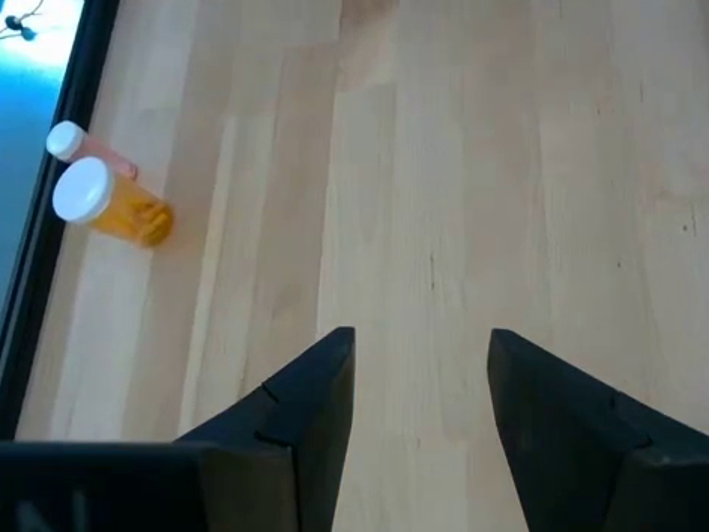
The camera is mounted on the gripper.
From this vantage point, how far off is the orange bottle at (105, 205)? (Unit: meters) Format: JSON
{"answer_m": 0.322}
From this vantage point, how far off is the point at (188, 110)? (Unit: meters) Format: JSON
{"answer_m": 0.407}
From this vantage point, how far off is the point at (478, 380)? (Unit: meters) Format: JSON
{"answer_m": 0.263}
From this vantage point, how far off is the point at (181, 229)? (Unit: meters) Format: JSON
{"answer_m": 0.373}
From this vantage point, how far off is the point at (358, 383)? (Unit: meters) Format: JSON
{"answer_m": 0.288}
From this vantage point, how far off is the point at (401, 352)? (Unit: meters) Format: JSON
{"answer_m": 0.283}
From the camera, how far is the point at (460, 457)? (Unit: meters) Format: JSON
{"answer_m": 0.255}
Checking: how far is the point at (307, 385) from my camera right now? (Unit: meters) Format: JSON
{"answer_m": 0.076}
